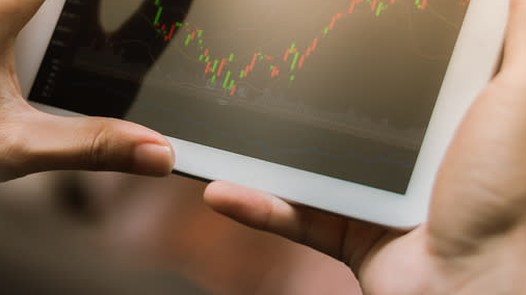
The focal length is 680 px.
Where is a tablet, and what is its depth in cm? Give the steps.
Position in the image: (284, 27)
Endpoints: (43, 10), (500, 44)
Size in the image = sqrt((500 - 43)**2 + (44 - 10)**2) = 458 px
Real size ~ 18.0 cm
Distance from the camera = focal length * real size / size in the image = 680 * 18.0 / 458 = 26.7 cm
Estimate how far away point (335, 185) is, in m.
0.255
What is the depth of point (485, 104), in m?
0.233
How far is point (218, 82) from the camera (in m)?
0.270
